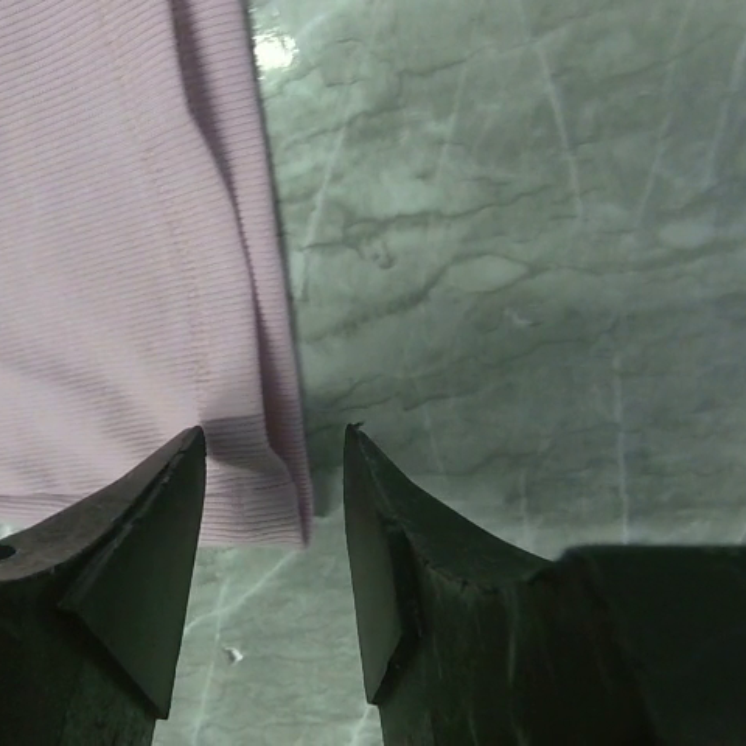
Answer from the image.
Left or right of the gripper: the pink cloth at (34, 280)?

left

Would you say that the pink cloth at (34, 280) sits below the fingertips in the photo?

no

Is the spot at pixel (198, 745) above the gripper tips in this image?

no

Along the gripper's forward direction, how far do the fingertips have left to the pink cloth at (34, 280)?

~3.8 centimeters

